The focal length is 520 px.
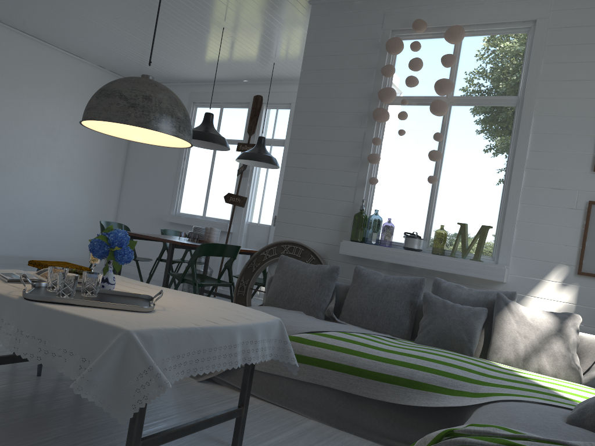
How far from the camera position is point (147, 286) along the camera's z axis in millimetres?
3311

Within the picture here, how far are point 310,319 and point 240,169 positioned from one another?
4.81 m

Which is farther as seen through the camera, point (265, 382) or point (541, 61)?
point (541, 61)

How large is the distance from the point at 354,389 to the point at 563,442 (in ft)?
5.09

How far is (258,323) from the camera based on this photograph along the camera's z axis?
106 inches

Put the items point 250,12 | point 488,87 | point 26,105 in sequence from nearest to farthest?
point 488,87
point 250,12
point 26,105

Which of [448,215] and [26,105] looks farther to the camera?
[26,105]

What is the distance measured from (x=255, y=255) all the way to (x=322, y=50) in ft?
7.39

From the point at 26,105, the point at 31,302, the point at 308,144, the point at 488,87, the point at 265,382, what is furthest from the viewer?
the point at 26,105

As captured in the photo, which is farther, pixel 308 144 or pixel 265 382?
pixel 308 144

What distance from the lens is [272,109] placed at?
856 centimetres

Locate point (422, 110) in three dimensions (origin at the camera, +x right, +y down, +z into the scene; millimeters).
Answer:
(1174, -1142, 4832)

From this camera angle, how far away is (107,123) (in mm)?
2983

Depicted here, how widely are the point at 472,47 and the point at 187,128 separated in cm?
309

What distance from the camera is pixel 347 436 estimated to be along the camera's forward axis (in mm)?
3209

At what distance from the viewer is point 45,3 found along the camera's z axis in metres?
6.74

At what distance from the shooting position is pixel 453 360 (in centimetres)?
335

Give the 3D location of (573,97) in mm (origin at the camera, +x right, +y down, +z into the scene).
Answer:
(2221, -1087, 4142)

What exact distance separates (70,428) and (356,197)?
321cm

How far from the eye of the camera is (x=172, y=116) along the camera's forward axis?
2.65 metres

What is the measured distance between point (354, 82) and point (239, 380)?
122 inches

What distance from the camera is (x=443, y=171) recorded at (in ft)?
15.4

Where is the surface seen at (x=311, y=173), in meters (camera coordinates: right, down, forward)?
(0.14, -0.60, 5.29)
